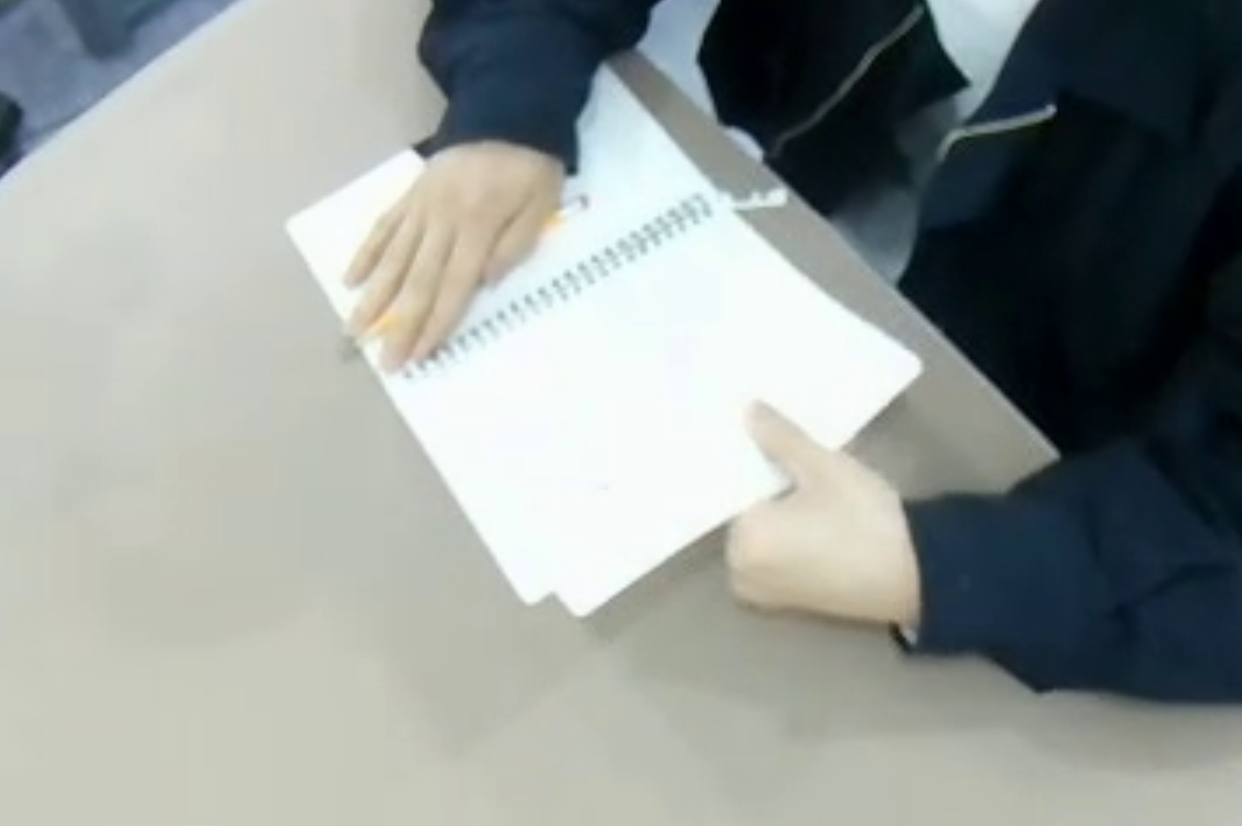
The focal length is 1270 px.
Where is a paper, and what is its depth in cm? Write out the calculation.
Pixel: (579, 414)
Edge pixels: (477, 528), (753, 231)
Apparent span = √((753 - 477)² + (528 - 231)²) = 405 px
True span ≈ 22.7 cm
Distance from the camera = focal length × true span / apparent span = 1270 × 22.7 / 405 = 71.2 cm
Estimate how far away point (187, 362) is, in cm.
69.5
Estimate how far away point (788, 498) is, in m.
0.583
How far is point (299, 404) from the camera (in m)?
0.680
